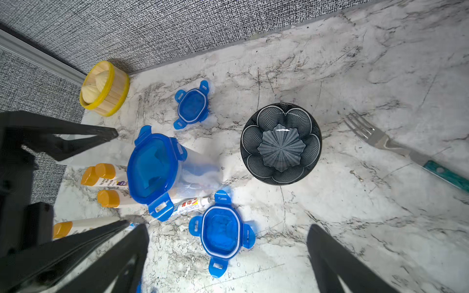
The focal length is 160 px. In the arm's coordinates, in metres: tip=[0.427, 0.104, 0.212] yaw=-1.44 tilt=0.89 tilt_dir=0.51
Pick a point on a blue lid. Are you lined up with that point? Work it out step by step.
Blue lid: at (193, 108)
Going straight down, the gripper lands at: (279, 216)
Error right in the image ≈ -0.186 m
Error up in the image ≈ 0.226 m
Image right, in the arm's axes = (cos(yaw), sin(yaw)) = (cos(-1.44), sin(-1.44)) = (0.130, -0.991)
Image up, in the arm's axes = (-sin(yaw), cos(yaw)) = (0.991, 0.130)
Move = error right × image right + error up × image up = -0.186 × (0.130, -0.991) + 0.226 × (0.991, 0.130) = (0.200, 0.214) m
New position = tip + move = (0.427, 0.104) + (0.200, 0.214) = (0.627, 0.318) m
Length of the move = √(0.200² + 0.214²) = 0.293 m
Lined up (within 0.02 m)? 0.293 ≥ 0.02, so no
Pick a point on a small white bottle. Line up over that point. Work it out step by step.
Small white bottle: at (79, 226)
Going straight down, the gripper lands at: (279, 216)
Error right in the image ≈ -0.395 m
Error up in the image ≈ -0.027 m
Image right, in the arm's axes = (cos(yaw), sin(yaw)) = (cos(-1.44), sin(-1.44)) = (0.130, -0.991)
Image up, in the arm's axes = (-sin(yaw), cos(yaw)) = (0.991, 0.130)
Move = error right × image right + error up × image up = -0.395 × (0.130, -0.991) + (-0.027) × (0.991, 0.130) = (-0.078, 0.388) m
New position = tip + move = (0.427, 0.104) + (-0.078, 0.388) = (0.349, 0.492) m
Length of the move = √((-0.078)² + 0.388²) = 0.396 m
Lined up before moving (within 0.02 m)? 0.396 ≥ 0.02, so no
